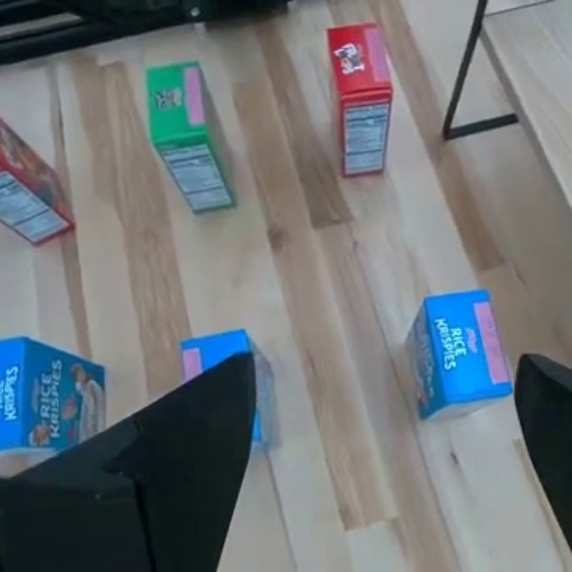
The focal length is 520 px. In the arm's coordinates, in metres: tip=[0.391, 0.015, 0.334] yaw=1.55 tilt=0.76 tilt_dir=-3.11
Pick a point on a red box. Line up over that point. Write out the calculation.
Red box: at (358, 54)
Going straight down, the gripper lands at: (371, 472)
Error right in the image ~ -0.007 m
Error up in the image ~ 0.307 m
Image right, in the arm's axes = (cos(yaw), sin(yaw)) = (cos(1.55), sin(1.55)) = (0.021, 1.000)
Image up, in the arm's axes = (-sin(yaw), cos(yaw)) = (-1.000, 0.021)
Move = error right * image right + error up * image up = -0.007 * (0.021, 1.000) + 0.307 * (-1.000, 0.021) = (-0.307, -0.001) m
New position = tip + move = (0.391, 0.015) + (-0.307, -0.001) = (0.084, 0.014) m
Length of the move = sqrt((-0.307)**2 + (-0.001)**2) = 0.307 m
Lined up already (within 0.02 m)? 0.307 >= 0.02, so no
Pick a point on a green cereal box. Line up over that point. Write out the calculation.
Green cereal box: at (181, 112)
Going straight down, the gripper lands at: (371, 472)
Error right in the image ~ -0.144 m
Error up in the image ~ 0.253 m
Image right, in the arm's axes = (cos(yaw), sin(yaw)) = (cos(1.55), sin(1.55)) = (0.021, 1.000)
Image up, in the arm's axes = (-sin(yaw), cos(yaw)) = (-1.000, 0.021)
Move = error right * image right + error up * image up = -0.144 * (0.021, 1.000) + 0.253 * (-1.000, 0.021) = (-0.256, -0.139) m
New position = tip + move = (0.391, 0.015) + (-0.256, -0.139) = (0.135, -0.124) m
Length of the move = sqrt((-0.256)**2 + (-0.139)**2) = 0.291 m
Lined up already (within 0.02 m)? 0.291 >= 0.02, so no
